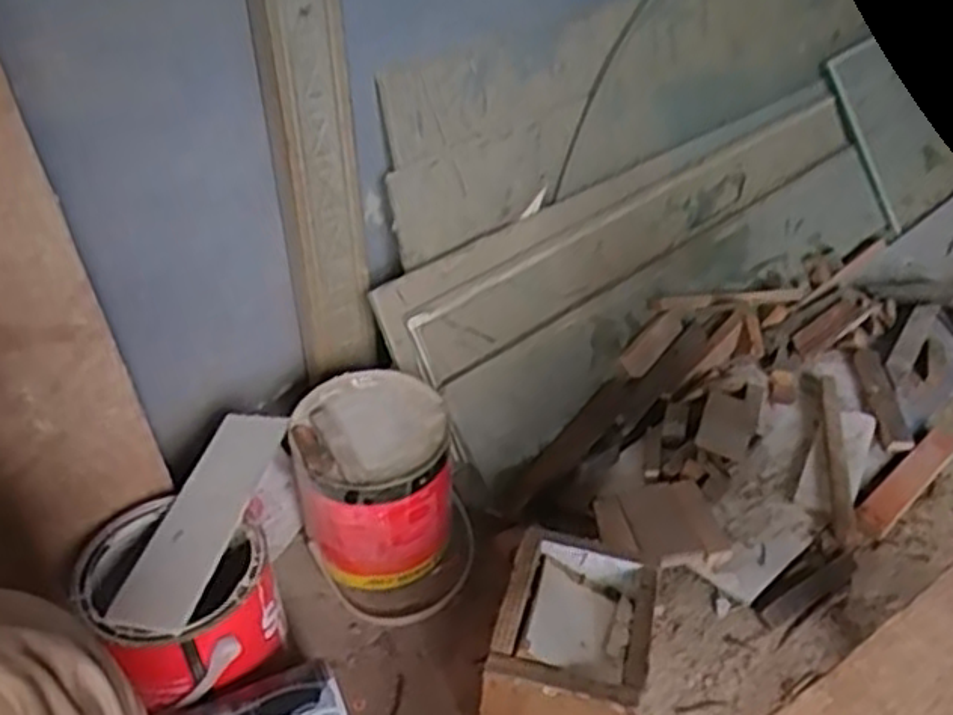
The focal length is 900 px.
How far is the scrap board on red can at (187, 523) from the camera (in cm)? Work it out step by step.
Opposite edges: (268, 415), (139, 629)
Real span ~ 21.1 cm
Span in pixels = sqrt((268 - 139)**2 + (629 - 415)**2) = 250 px
Distance = focal length * real span / span in pixels = 900 * 21.1 / 250 = 76.0 cm
